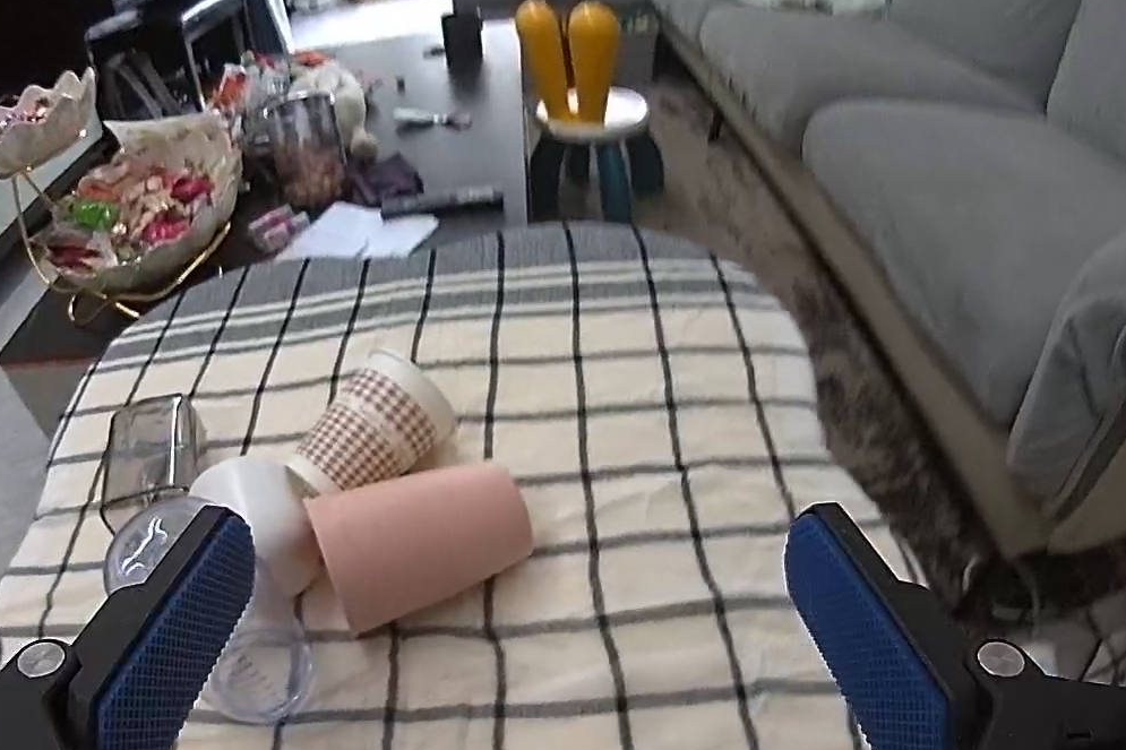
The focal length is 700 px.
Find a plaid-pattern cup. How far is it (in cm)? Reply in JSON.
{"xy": [386, 422], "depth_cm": 39.8}
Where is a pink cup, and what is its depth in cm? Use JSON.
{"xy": [405, 544], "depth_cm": 32.4}
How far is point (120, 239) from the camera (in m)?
0.733
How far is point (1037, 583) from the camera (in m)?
0.733
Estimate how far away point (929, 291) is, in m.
0.768
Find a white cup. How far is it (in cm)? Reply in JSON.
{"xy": [248, 483], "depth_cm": 35.5}
